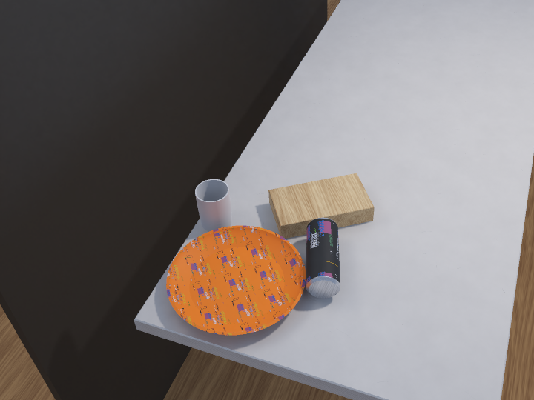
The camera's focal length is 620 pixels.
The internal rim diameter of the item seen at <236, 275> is 21 cm.
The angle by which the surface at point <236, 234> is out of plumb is 59°.
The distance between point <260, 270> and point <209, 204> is 14 cm.
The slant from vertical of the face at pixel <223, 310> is 90°.
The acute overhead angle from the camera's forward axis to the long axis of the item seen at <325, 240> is 6°.
